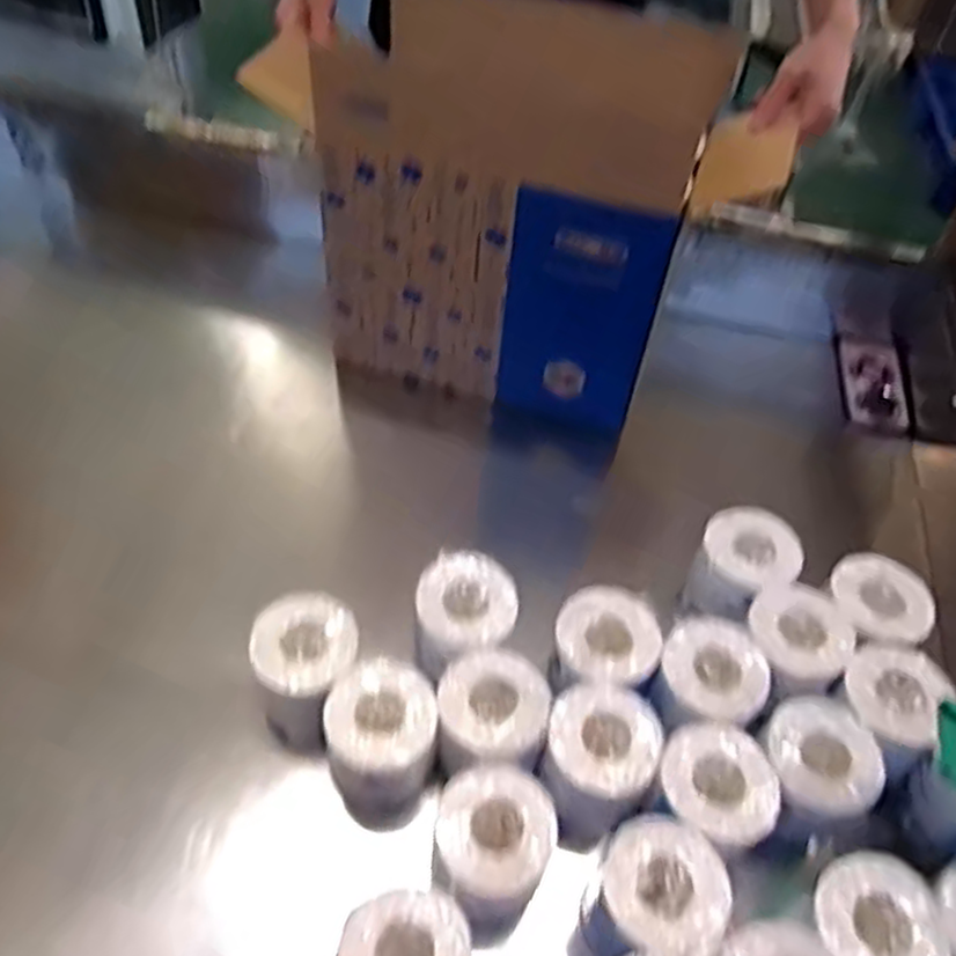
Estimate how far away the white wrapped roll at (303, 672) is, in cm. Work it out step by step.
Edge pixels: (303, 592), (303, 753)
Physical size ≈ 15.4 cm
Size in the image = 753 − 592 = 161 px
Focal length ≈ 860 px
Depth = focal length × physical size ÷ size in the image = 860 × 15.4 ÷ 161 = 82.3 cm
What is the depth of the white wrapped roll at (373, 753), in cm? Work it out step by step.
Edge pixels: (381, 656), (381, 829)
Physical size ≈ 16.0 cm
Size in the image = 829 − 656 = 173 px
Depth = focal length × physical size ÷ size in the image = 860 × 16.0 ÷ 173 = 79.5 cm
